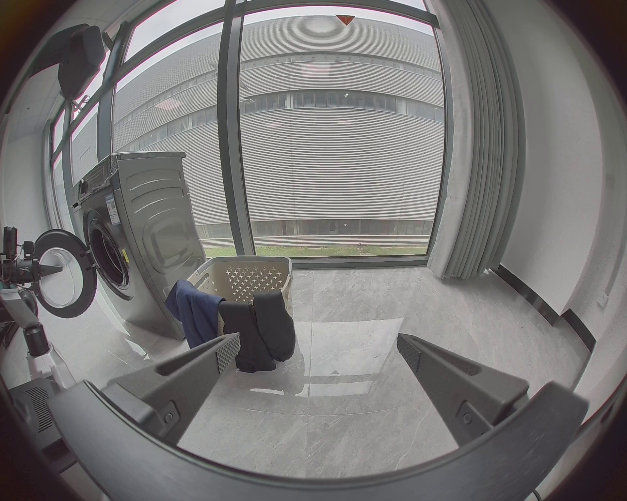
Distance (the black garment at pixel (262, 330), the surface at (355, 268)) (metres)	0.92
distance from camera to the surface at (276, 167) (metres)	1.03
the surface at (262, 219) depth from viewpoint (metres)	1.20
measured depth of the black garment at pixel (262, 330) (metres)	0.47
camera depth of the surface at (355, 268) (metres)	1.25
